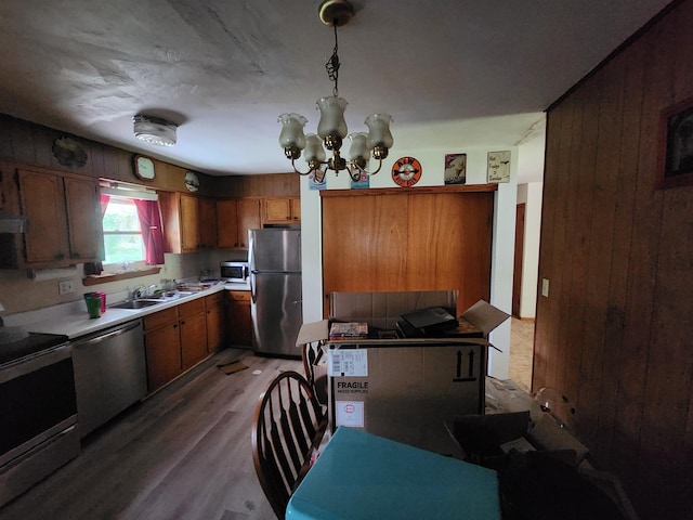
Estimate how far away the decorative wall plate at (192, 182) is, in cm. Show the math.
Endpoints: (191, 171), (191, 192)
Physical span ≈ 26.3 cm
Span in pixels = 192 − 171 = 21 px
Focal length ≈ 290 px
Depth = focal length × physical span ÷ span in pixels = 290 × 26.3 ÷ 21 = 363.2 cm
